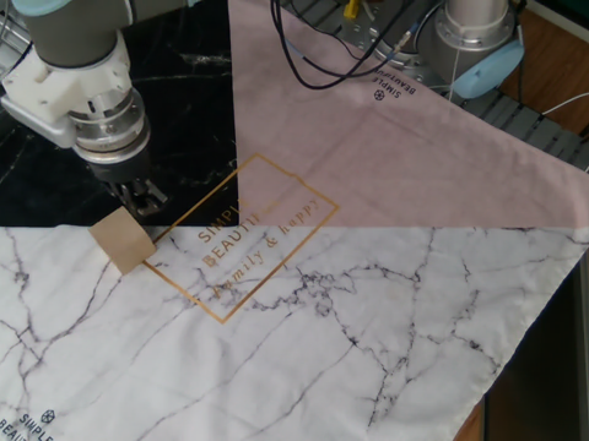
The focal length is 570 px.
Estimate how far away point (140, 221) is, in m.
0.774
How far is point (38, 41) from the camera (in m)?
0.501
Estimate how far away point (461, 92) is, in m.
0.884
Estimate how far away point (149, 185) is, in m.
0.689
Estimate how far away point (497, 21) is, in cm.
78.0
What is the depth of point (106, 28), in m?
0.509
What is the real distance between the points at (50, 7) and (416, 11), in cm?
60.9
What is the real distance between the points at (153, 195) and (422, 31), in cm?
50.8
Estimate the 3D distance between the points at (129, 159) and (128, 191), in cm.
7.0
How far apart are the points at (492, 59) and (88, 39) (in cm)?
57.9
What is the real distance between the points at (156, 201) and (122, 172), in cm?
6.0
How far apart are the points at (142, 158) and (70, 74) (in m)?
0.153
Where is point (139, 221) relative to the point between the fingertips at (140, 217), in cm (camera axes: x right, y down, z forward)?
0.1, 0.5, -1.0
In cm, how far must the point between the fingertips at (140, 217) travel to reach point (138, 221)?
1.4
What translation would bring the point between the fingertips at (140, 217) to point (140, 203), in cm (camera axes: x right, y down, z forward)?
1.4, -1.7, -5.1
